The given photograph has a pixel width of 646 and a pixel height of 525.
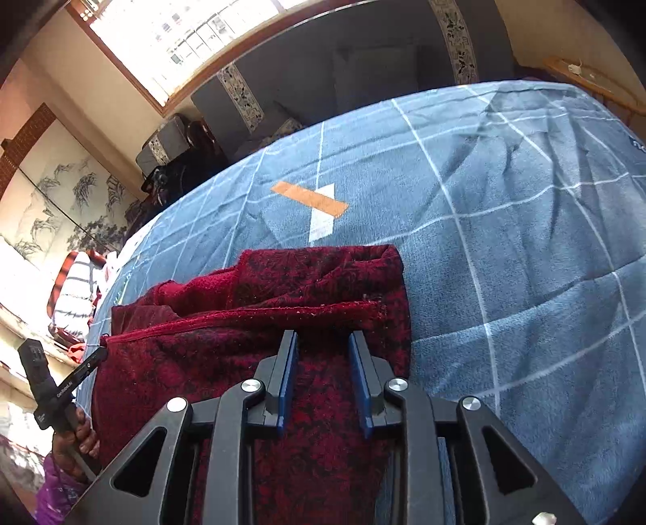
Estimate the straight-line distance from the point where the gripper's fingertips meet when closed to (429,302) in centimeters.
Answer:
7.1

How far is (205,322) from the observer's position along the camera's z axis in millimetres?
152

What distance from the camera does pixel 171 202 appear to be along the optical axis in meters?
0.88

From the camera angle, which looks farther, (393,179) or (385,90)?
(385,90)

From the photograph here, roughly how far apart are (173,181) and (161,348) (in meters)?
1.01

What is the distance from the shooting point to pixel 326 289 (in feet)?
0.46

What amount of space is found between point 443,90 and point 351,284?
36.4 centimetres

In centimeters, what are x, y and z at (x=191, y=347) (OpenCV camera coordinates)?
(-8.9, 4.9, 14.9)

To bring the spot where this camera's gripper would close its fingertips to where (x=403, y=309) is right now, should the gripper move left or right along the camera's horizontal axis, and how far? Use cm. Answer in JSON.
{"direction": "right", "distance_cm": 4.3}

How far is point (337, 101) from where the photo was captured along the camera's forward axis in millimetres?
865

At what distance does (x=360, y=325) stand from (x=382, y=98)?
964 mm

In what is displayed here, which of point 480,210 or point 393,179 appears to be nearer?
point 480,210

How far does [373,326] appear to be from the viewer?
0.12 m

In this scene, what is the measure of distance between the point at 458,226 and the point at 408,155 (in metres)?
0.11

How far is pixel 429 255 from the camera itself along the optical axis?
0.530ft

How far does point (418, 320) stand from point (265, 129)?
119.8 cm

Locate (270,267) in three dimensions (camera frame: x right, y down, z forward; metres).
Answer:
(-0.043, -0.007, 0.204)

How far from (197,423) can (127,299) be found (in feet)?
1.62

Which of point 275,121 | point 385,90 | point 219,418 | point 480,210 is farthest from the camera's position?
point 275,121

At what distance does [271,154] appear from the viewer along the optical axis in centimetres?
37.8

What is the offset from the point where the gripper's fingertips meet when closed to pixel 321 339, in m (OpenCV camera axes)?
(-0.002, -0.003, 0.000)

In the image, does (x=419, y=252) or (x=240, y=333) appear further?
(x=419, y=252)

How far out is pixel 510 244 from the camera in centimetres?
13.5

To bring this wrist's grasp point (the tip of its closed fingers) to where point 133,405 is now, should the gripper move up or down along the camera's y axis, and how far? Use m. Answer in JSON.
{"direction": "down", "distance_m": 0.077}

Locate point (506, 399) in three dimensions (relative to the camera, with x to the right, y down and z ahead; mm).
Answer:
(99, 67, 94)

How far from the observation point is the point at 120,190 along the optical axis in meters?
1.45

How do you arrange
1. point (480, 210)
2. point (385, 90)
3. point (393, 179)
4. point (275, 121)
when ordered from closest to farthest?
point (480, 210) < point (393, 179) < point (385, 90) < point (275, 121)
